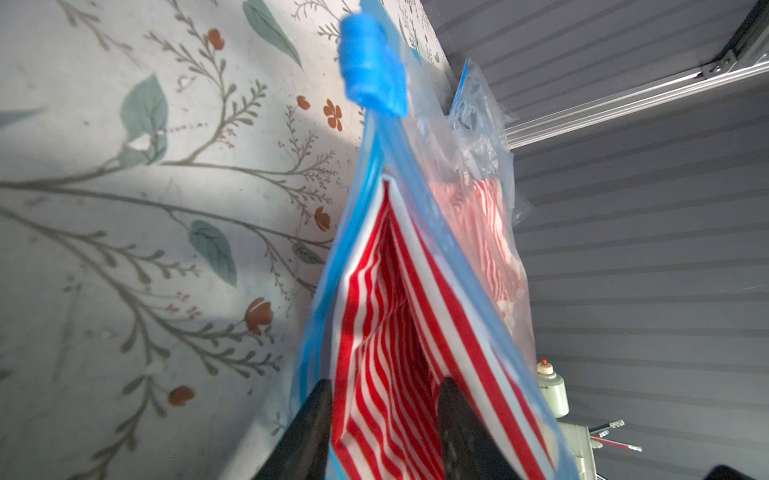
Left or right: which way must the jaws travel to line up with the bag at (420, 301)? right
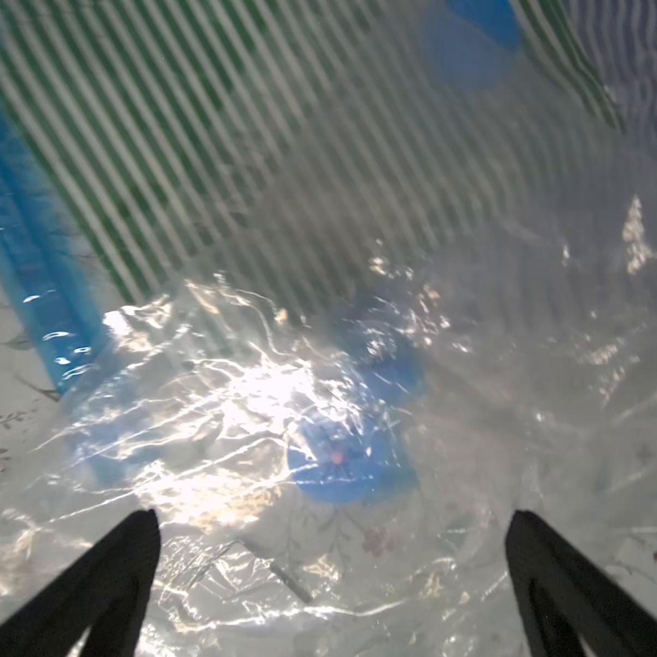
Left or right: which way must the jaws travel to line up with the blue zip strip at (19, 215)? left
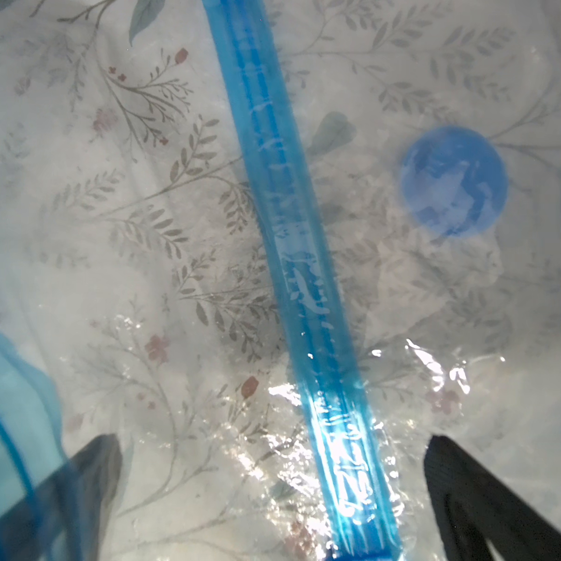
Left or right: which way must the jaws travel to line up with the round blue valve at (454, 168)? right
